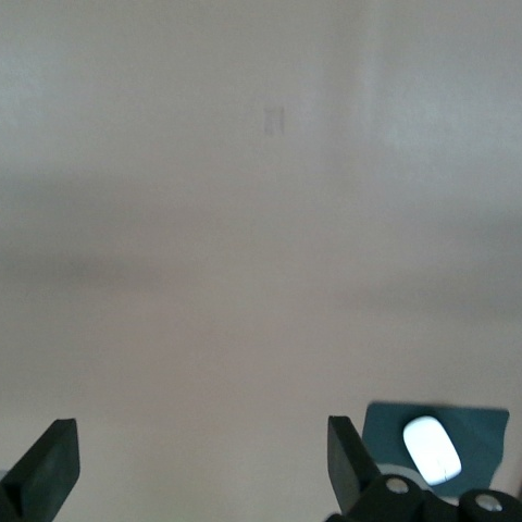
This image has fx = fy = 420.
(1) Planning a pinch grasp: is the mouse narrower than the 4 cm finger gap?
Solution: no
